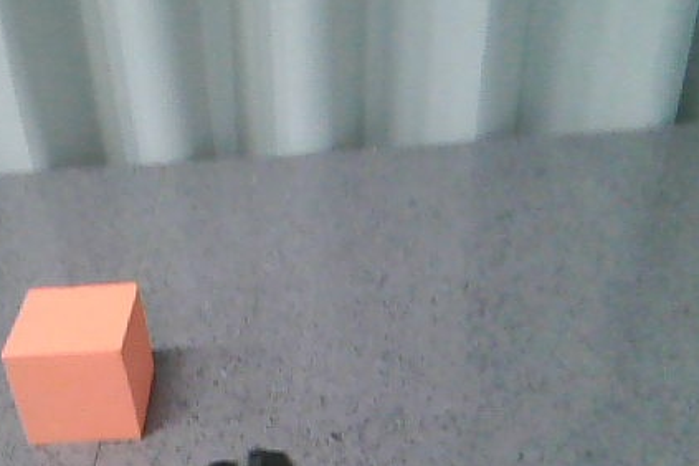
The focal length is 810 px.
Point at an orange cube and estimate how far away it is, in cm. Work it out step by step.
Location: (80, 367)
Edges: (73, 287), (82, 440)
Size in pixels = √((82 - 73)² + (440 - 287)²) = 153 px
Physical size ≈ 8.2 cm
Depth = focal length · physical size / size in pixels = 810 · 8.2 / 153 = 43.4 cm
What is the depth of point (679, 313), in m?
0.481
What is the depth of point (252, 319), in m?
0.510
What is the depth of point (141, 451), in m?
0.421
